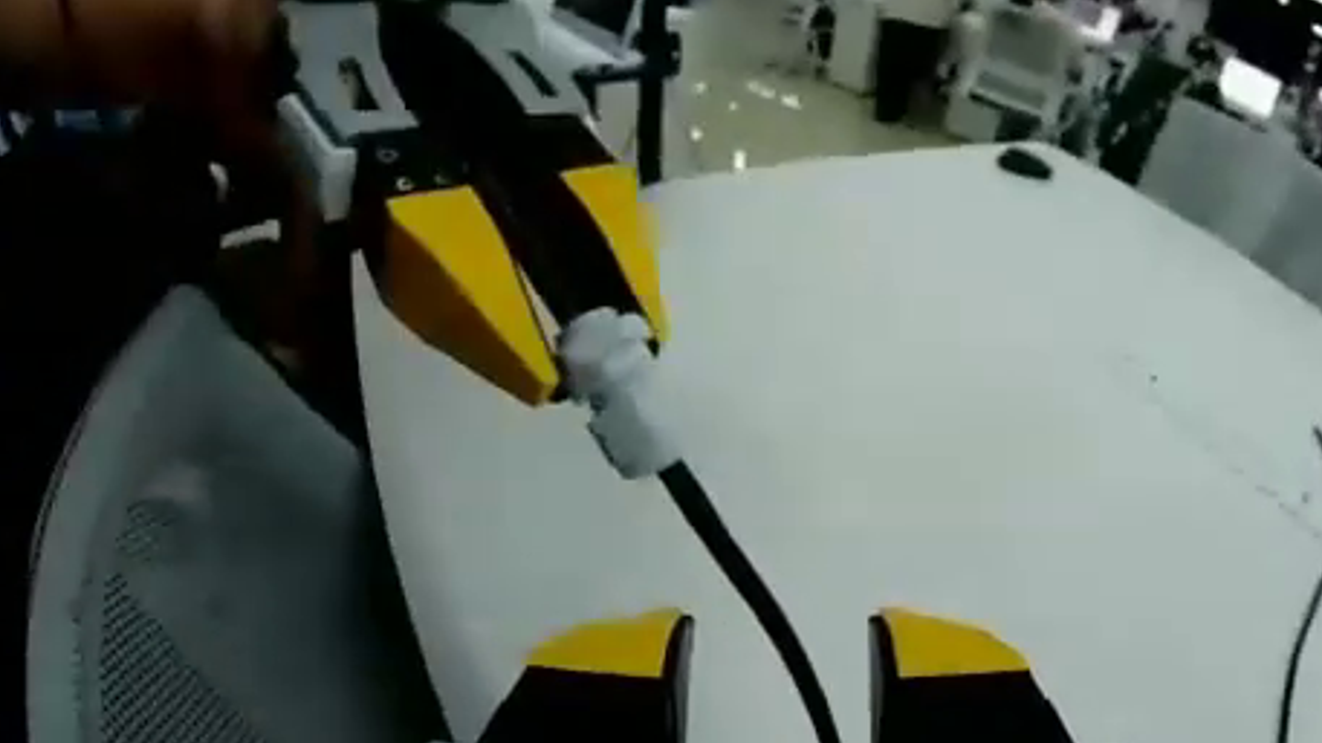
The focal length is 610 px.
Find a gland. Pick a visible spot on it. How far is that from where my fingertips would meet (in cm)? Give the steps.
Where the fingertips would meet: pixel (773, 597), depth ≈ 12.5 cm
Gland: pixel (614, 400), depth ≈ 11.4 cm
Ahead = object depth − fingertip depth = 11.4 − 12.5 = -1.1 cm
Right of the fingertips ≈ -3.1 cm
Down from the fingertips ≈ -4.6 cm
Total distance = √(ahead² + right² + down²) = √((-1.1)² + (-3.1)² + (-4.6)²) = 5.7 cm
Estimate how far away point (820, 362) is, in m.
0.462
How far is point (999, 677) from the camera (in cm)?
7.5
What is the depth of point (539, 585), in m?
0.281
